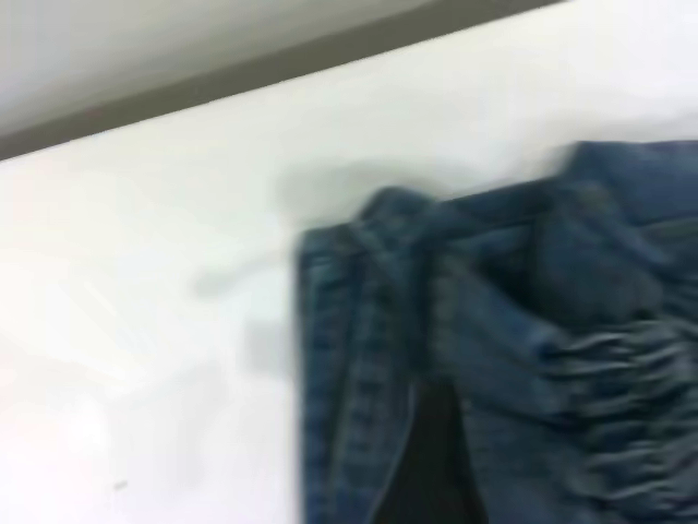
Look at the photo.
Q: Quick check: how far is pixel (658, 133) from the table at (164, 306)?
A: 24.1 centimetres
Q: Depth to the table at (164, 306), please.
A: 30.5 centimetres
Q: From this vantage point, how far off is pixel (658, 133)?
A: 31.3 centimetres
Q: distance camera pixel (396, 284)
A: 29.2 centimetres
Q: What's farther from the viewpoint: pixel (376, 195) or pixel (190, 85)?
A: Pixel (190, 85)
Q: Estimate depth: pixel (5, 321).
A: 30.1 centimetres
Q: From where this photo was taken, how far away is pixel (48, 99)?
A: 34.5 centimetres
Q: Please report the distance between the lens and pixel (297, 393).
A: 30.3 centimetres
